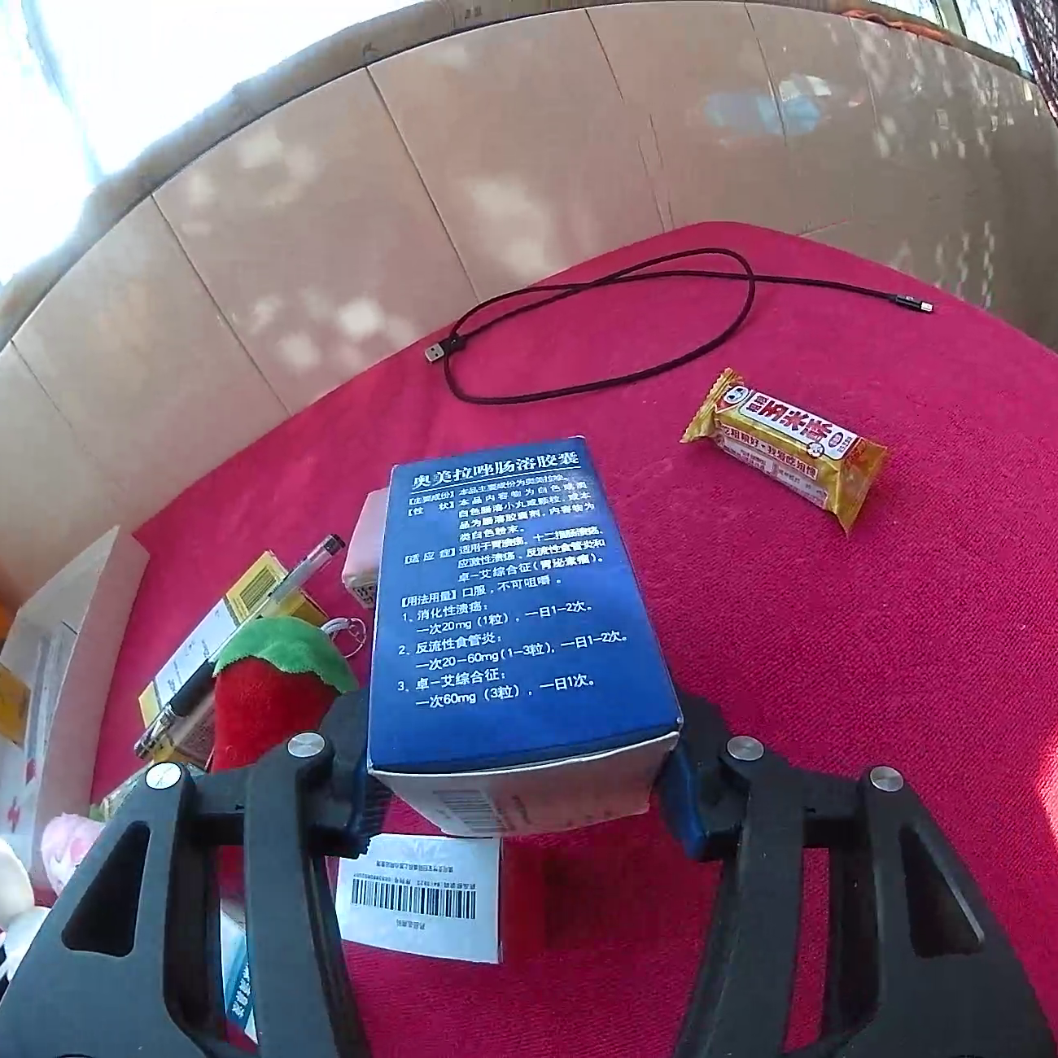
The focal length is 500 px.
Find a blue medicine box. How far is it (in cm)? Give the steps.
Location: (513, 619)
Endpoints: (371, 666), (648, 618)
Apparent span = √((648 - 371)² + (666 - 618)²) = 281 px
Real span ≈ 5.0 cm
Depth = focal length · real span / apparent span = 500 · 5.0 / 281 = 8.9 cm
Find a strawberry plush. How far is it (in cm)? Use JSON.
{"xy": [269, 692], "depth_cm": 14.9}
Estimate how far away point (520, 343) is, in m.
0.331
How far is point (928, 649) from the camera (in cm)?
11.3
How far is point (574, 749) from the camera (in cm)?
7.2
